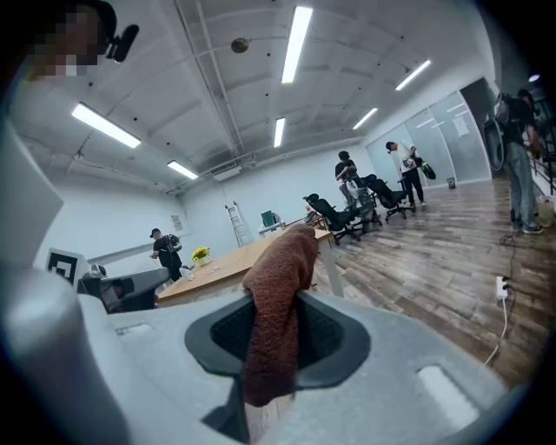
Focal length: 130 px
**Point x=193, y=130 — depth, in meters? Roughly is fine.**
2.32 m.

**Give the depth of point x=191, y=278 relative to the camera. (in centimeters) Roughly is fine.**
77 cm.

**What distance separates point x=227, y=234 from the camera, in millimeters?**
4551 mm.

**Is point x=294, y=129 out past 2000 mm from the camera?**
Yes.

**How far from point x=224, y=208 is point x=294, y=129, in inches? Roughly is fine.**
153 in.

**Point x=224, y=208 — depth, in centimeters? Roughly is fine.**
455 cm.

